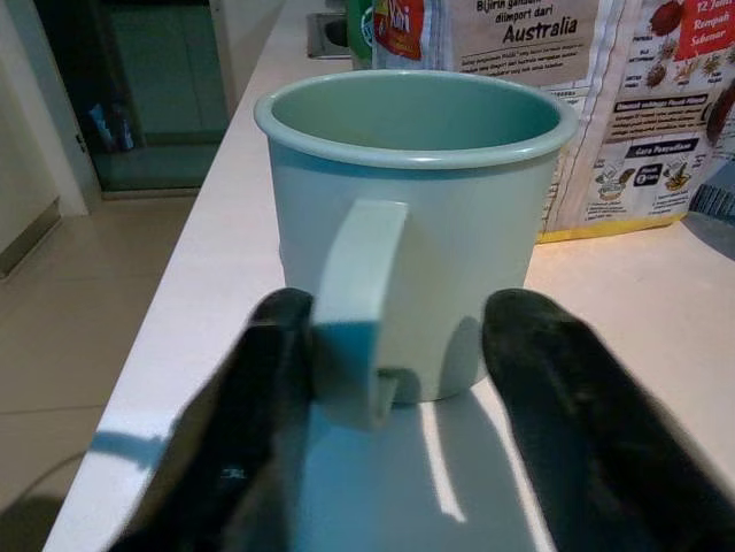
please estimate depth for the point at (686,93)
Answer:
178 mm
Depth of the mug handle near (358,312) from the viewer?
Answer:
82 mm
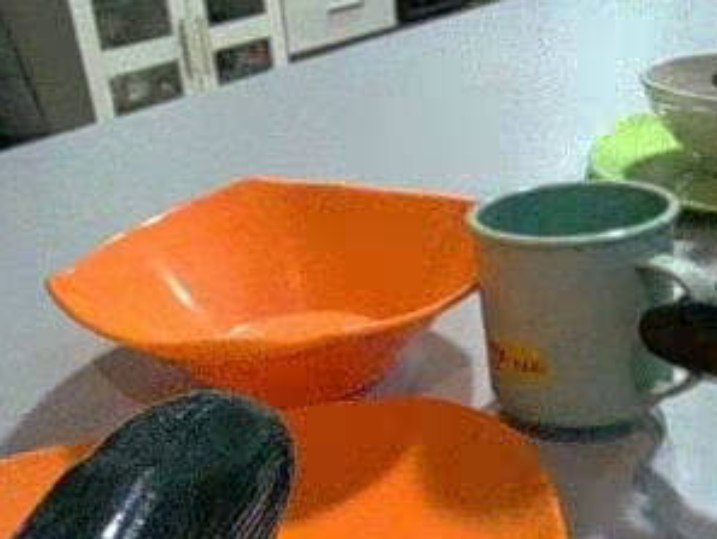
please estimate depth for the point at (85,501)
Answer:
74 mm
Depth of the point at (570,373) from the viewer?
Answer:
361 mm
